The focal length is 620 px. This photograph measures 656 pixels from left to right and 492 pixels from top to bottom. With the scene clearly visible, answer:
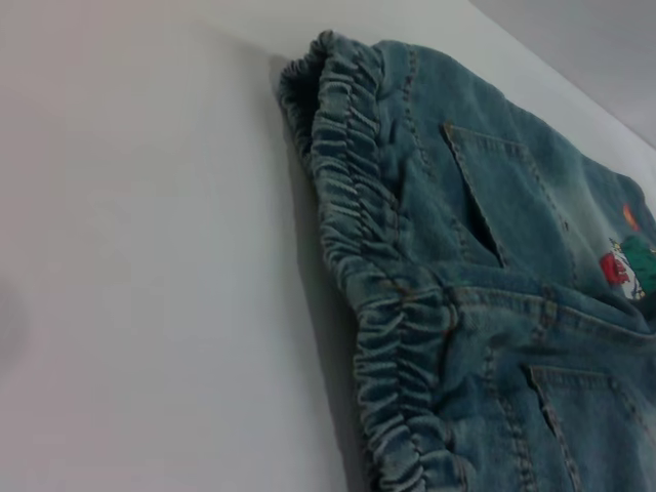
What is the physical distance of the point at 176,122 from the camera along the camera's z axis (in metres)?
0.24

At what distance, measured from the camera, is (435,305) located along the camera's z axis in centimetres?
25.3

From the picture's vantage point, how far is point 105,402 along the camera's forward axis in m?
0.18

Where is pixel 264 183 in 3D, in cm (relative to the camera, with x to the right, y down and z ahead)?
(-2.4, -2.8, 26.4)

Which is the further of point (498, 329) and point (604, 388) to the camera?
point (604, 388)

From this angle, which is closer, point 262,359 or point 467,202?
point 262,359

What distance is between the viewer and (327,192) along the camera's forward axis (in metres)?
0.26

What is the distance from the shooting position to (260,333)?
9.00 inches

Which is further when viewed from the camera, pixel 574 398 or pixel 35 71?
pixel 574 398

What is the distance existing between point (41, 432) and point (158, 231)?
0.252 ft

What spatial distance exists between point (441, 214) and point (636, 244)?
11.97 inches

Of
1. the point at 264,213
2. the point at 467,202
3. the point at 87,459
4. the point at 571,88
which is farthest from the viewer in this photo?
the point at 571,88

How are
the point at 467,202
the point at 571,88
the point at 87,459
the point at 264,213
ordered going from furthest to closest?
the point at 571,88, the point at 467,202, the point at 264,213, the point at 87,459

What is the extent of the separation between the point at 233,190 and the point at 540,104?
394mm

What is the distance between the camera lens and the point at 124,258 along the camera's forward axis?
0.669 feet

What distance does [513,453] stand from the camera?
275 millimetres

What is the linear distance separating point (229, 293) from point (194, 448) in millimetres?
57

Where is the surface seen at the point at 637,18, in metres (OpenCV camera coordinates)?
(0.287, -0.210, 0.575)

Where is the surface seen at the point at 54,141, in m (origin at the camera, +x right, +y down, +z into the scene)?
(-0.087, -0.035, 0.204)

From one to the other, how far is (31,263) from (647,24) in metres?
0.59

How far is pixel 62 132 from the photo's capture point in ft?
0.68

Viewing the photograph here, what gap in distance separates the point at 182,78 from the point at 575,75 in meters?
0.50

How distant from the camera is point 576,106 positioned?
2.076ft
